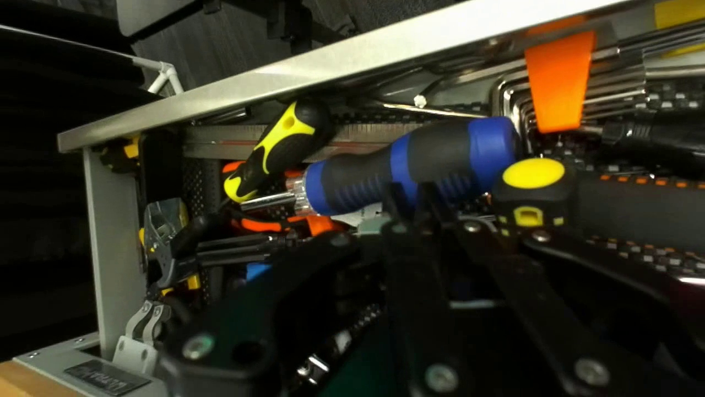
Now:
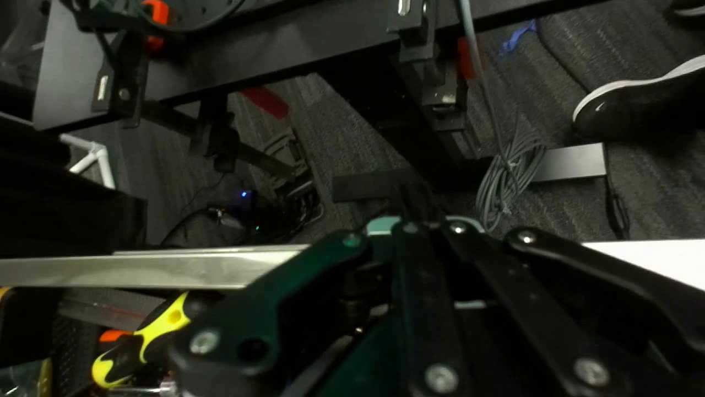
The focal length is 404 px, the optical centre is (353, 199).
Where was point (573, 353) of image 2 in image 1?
on the gripper
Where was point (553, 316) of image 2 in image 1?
on the gripper
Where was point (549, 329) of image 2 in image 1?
on the gripper
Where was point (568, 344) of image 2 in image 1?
on the gripper
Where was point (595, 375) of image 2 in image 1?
on the gripper
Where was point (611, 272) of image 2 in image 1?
on the gripper
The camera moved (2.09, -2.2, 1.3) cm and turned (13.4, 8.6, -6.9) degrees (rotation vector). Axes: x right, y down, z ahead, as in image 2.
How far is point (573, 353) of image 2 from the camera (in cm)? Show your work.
Same point in image 1: it moves with the camera, so can't triangulate
Estimated depth ≈ 7.0 cm
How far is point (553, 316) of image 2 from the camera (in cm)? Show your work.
Same point in image 1: it moves with the camera, so can't triangulate
Estimated depth ≈ 7.9 cm
